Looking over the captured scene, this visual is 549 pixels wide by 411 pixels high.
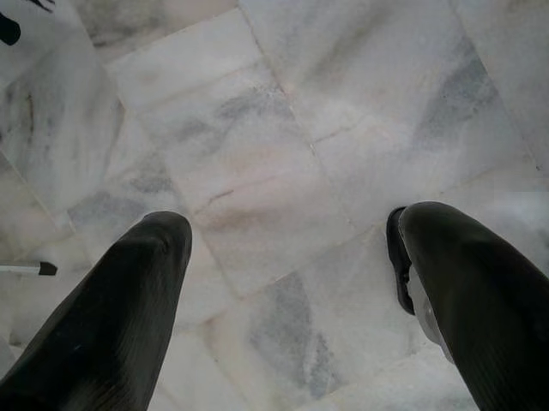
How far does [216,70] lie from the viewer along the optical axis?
65.8 cm

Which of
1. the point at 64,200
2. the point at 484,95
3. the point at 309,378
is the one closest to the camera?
the point at 484,95

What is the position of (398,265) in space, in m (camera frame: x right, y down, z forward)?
(0.213, 0.102, 0.609)

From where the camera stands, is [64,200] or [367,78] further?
[64,200]

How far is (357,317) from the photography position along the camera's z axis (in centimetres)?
64.1

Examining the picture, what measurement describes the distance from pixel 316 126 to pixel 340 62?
120 mm

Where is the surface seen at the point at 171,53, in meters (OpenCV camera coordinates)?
(-0.208, -0.302, 0.673)

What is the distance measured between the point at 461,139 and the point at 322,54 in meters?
0.28

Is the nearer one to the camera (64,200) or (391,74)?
(391,74)

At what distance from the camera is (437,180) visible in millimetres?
602

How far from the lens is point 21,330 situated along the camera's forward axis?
814 mm

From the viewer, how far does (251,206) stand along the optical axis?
26.20 inches

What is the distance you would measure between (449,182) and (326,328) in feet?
1.14

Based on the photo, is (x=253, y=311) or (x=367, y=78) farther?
(x=253, y=311)

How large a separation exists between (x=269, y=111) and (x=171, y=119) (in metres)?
0.20

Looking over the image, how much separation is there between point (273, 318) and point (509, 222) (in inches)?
17.92

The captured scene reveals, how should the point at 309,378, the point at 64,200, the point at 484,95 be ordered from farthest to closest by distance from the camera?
the point at 64,200
the point at 309,378
the point at 484,95

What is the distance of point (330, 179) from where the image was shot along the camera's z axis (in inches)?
24.93

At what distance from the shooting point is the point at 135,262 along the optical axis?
0.232 ft

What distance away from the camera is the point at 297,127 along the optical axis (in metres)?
0.64

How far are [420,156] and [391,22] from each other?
9.37 inches

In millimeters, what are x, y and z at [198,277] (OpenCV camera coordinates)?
(-159, 143, 698)

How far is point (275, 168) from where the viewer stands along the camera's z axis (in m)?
0.65
